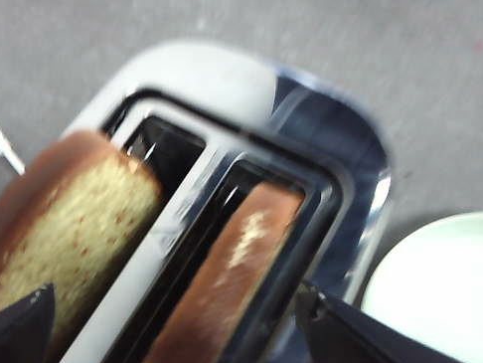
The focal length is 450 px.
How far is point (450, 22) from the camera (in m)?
0.44
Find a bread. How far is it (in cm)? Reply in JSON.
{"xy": [211, 315], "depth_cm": 14.6}
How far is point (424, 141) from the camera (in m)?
0.40
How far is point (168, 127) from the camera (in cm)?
22.5
